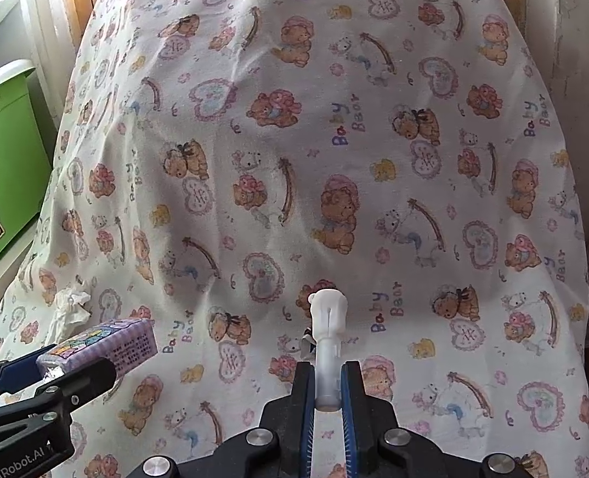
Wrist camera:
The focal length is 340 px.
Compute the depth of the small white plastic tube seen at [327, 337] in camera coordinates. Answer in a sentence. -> The estimated depth of the small white plastic tube seen at [327, 337] from the camera is 13.4 cm.
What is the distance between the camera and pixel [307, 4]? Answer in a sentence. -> The image puts pixel [307, 4] at a depth of 21.3 cm.
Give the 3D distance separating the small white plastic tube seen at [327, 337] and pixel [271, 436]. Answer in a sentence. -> The estimated distance from pixel [271, 436] to the small white plastic tube seen at [327, 337] is 6.8 cm.
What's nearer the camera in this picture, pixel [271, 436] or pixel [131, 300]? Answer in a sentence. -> For pixel [271, 436] versus pixel [131, 300], closer to the camera is pixel [271, 436].
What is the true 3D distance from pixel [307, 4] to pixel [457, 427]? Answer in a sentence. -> As the crow flies, pixel [307, 4] to pixel [457, 427] is 30.7 cm.
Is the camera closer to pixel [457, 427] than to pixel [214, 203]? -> Yes.
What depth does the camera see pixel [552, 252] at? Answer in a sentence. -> Judging by eye, pixel [552, 252] is 21.9 cm from the camera.
